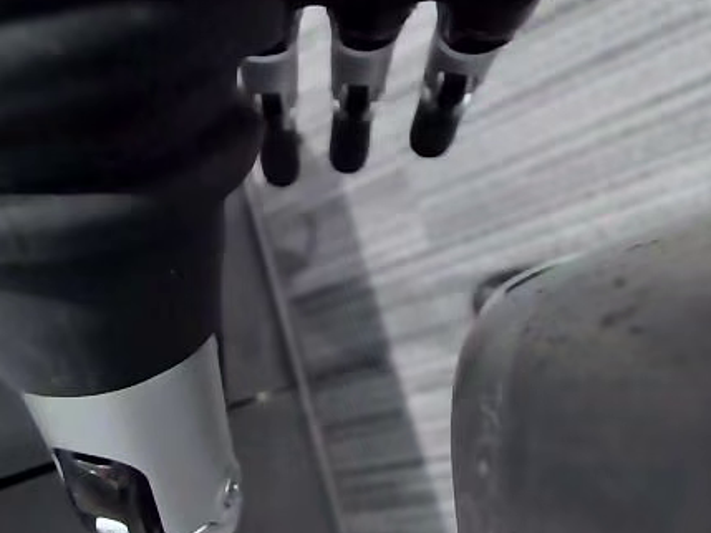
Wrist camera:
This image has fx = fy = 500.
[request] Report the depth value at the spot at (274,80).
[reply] About 14 centimetres from the camera.
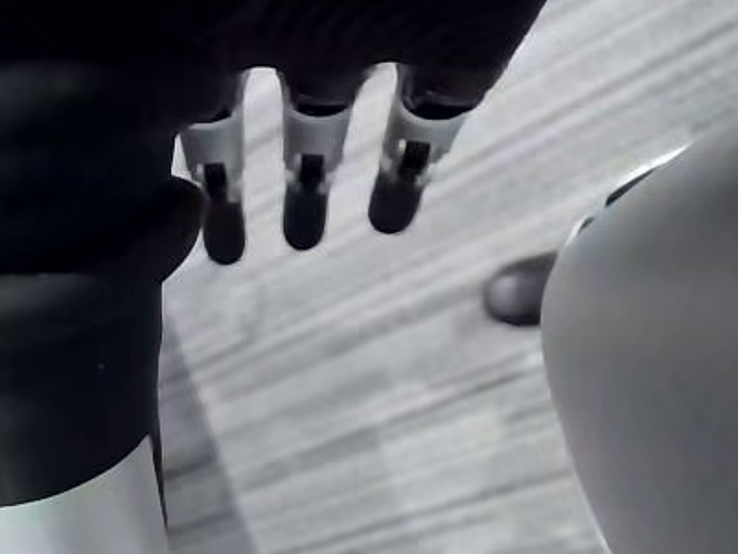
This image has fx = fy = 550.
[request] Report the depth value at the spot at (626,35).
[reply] About 56 centimetres from the camera.
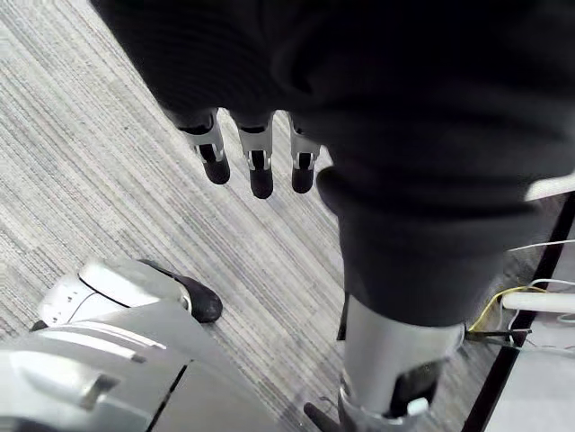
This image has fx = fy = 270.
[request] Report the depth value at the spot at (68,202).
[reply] About 48 centimetres from the camera.
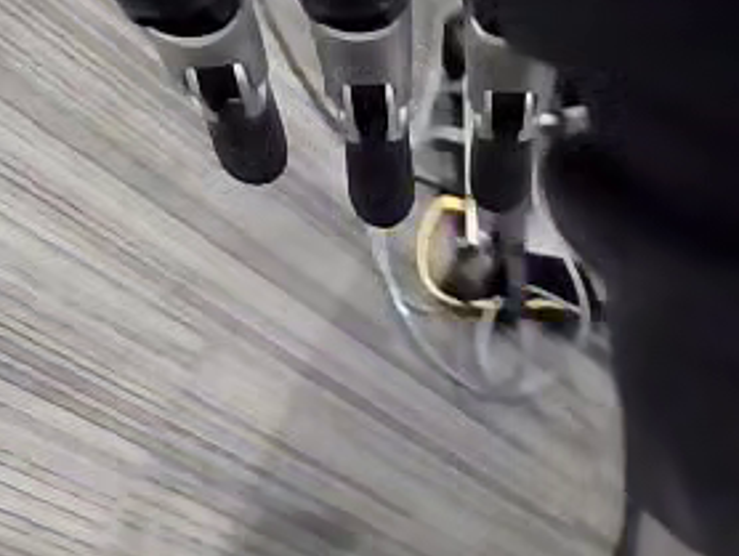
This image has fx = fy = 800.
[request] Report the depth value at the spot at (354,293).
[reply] About 75 centimetres from the camera.
